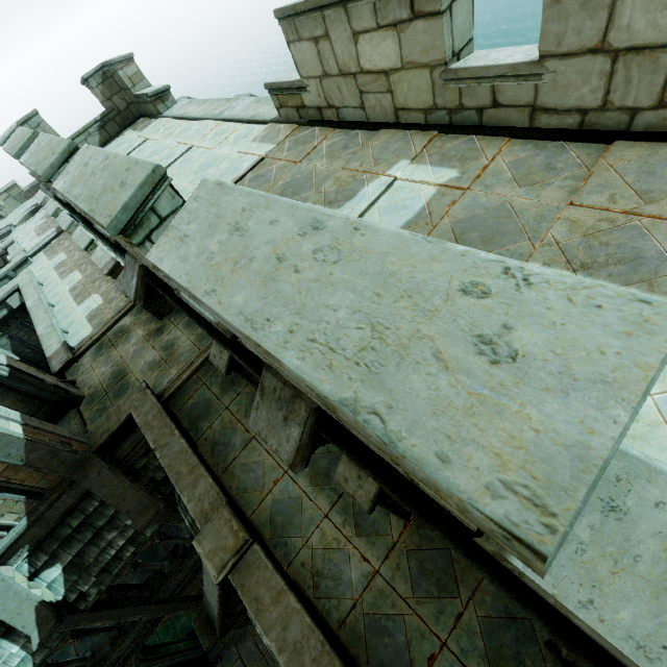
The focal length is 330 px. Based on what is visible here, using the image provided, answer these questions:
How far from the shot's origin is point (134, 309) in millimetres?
13070

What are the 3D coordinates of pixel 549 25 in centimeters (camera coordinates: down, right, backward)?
(-247, 173, -267)

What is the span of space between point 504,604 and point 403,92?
282 inches

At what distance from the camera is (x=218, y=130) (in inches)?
268

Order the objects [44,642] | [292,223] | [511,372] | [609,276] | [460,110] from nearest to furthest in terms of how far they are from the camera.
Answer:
[511,372] → [292,223] → [609,276] → [460,110] → [44,642]

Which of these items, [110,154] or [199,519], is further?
[199,519]

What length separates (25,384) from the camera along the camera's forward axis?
9.66 meters

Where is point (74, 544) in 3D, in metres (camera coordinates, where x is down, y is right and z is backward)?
(5.63, -6.90, -8.89)

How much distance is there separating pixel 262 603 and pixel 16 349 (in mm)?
22706

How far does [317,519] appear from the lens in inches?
257

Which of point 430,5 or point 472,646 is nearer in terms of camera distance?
point 430,5

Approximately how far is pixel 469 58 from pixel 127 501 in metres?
11.3

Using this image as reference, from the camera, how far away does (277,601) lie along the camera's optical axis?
5.42m

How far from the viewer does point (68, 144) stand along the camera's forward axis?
4.29 meters

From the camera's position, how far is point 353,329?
3.51ft

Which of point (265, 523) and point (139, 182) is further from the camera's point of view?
point (265, 523)

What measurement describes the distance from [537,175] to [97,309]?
55.4 feet

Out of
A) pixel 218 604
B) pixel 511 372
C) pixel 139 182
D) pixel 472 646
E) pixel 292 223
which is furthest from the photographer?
pixel 218 604

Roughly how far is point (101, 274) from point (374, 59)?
17.3 meters

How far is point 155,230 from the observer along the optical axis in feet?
8.92

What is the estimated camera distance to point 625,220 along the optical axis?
242cm

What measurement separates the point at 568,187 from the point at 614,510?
266 centimetres

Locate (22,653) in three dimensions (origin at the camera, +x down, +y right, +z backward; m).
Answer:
(8.15, -7.91, -8.48)
